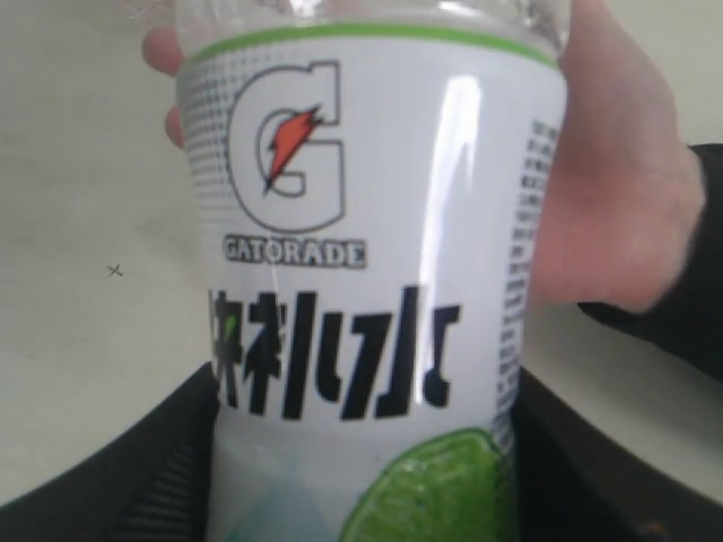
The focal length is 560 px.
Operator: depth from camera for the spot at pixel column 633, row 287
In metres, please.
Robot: 0.178
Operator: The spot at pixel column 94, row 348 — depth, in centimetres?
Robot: 30.0
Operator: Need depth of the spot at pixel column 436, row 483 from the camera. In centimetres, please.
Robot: 8.2
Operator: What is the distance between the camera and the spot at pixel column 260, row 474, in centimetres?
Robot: 8.4
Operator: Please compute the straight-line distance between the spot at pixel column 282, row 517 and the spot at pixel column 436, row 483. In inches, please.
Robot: 0.9
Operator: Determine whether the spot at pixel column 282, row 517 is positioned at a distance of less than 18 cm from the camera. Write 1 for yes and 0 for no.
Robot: 1
